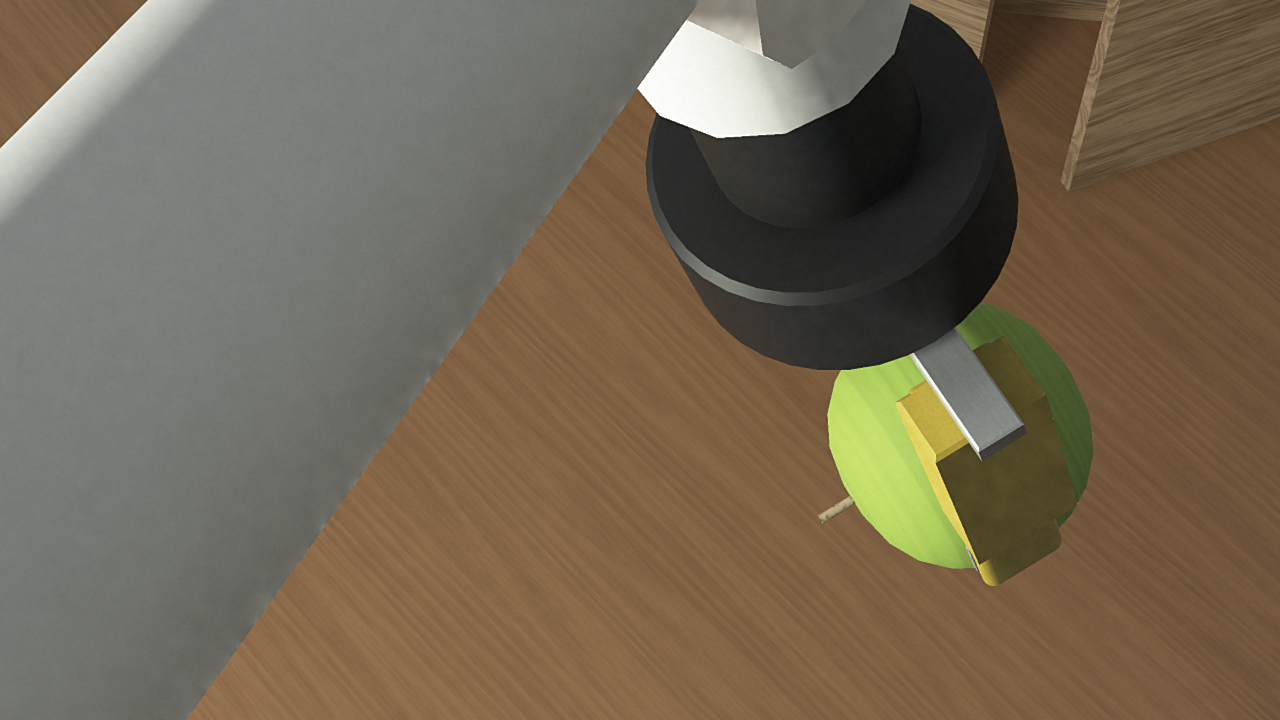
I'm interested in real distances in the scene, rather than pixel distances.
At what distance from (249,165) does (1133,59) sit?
157.1 centimetres

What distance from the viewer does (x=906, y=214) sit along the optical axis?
412 mm

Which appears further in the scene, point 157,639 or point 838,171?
point 838,171

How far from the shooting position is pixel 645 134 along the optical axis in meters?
1.875

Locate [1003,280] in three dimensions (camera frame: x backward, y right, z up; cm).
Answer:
(-178.7, 30.3, 6.6)

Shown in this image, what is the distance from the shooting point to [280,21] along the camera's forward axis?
23.6 centimetres

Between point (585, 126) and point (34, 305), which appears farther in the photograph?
point (585, 126)

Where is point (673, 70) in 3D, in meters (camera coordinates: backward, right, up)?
(-0.357, 0.006, 0.048)

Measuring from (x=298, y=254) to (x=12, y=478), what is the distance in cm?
4.0

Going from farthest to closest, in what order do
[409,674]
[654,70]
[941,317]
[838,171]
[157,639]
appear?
[409,674] → [941,317] → [838,171] → [654,70] → [157,639]

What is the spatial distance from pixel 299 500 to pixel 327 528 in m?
1.447

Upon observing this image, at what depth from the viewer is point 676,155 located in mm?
432

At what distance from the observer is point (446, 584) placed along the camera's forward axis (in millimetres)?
1623

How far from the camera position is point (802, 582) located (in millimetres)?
1625

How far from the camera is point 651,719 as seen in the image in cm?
156.1

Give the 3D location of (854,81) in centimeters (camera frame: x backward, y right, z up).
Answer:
(-36.7, 3.7, 4.8)

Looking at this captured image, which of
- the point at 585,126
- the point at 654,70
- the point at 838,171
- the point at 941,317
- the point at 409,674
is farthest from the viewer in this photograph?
the point at 409,674

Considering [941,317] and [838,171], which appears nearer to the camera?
[838,171]

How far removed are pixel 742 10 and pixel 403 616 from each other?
4.407 feet

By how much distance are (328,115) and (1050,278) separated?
160.4 centimetres

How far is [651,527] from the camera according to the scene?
5.419ft

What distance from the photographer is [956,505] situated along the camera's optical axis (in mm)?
457

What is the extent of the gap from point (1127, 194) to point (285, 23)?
5.484 feet
